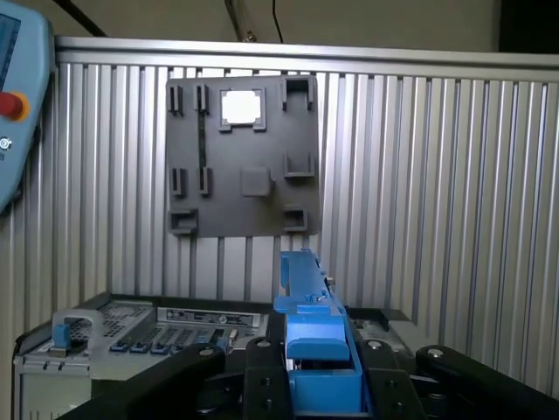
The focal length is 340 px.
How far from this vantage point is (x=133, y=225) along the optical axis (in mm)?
482

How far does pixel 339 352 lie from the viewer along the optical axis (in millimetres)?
98

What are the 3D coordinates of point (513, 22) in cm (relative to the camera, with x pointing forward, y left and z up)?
(120.6, -82.6, 67.5)

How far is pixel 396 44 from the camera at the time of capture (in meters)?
1.258

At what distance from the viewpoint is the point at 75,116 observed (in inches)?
18.77

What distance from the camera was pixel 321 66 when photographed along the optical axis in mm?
470

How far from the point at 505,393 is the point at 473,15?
1.553 meters

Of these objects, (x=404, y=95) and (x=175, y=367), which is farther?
(x=404, y=95)

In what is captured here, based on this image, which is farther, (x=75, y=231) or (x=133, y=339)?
(x=75, y=231)

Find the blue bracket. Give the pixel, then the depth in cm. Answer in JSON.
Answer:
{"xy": [310, 337], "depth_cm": 10.1}

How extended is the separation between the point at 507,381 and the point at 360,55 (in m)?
0.464

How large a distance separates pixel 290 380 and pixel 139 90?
48.1 cm

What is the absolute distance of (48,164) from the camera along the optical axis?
1.575 feet

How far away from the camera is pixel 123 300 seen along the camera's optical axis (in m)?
0.478

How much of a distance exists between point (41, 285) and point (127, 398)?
0.519 meters

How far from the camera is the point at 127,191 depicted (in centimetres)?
48.1

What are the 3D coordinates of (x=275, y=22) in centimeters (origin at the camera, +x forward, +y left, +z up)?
(124.5, 2.0, 69.4)

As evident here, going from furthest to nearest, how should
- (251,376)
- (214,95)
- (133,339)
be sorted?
(214,95) → (133,339) → (251,376)
